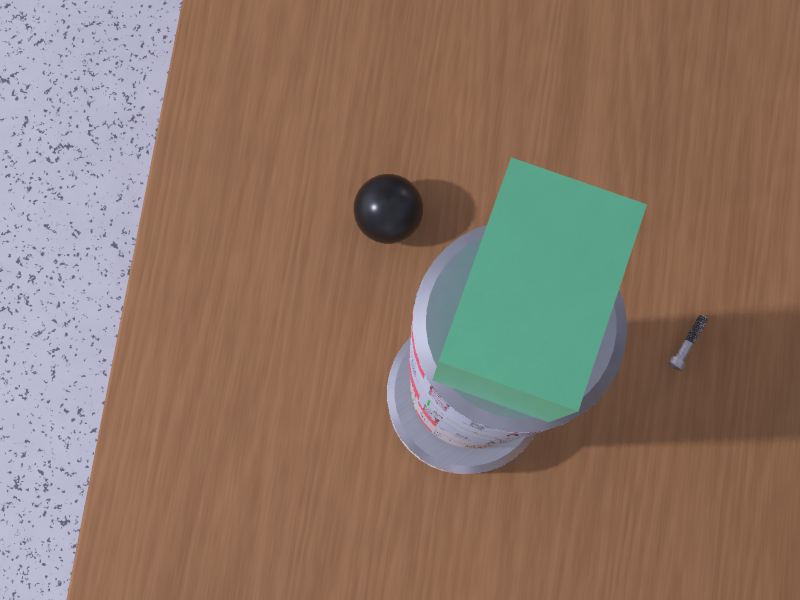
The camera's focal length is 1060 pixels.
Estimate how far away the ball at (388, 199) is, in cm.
58.4
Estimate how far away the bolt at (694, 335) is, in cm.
62.9
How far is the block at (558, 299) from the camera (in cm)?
26.9
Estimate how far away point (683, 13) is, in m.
0.636
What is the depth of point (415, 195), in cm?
58.5
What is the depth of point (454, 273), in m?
0.326
